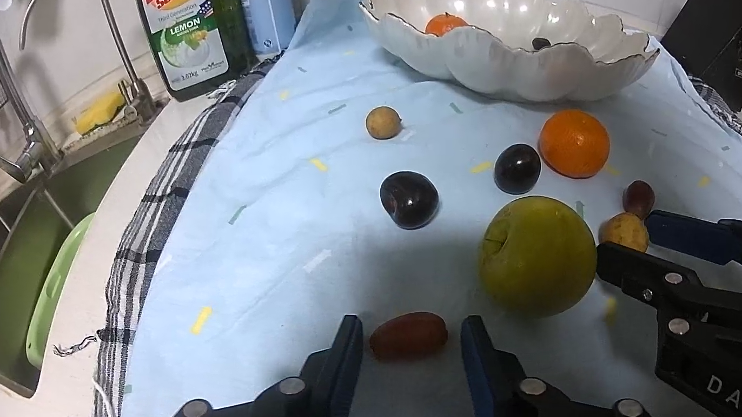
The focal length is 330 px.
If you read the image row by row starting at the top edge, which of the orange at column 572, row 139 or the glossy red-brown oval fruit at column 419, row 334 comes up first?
The orange.
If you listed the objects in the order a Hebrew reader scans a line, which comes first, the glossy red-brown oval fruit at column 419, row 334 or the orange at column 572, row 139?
The orange.
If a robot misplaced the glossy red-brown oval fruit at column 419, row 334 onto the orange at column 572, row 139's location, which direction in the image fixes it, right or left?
Left.
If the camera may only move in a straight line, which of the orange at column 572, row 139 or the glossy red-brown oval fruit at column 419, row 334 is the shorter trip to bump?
The glossy red-brown oval fruit.
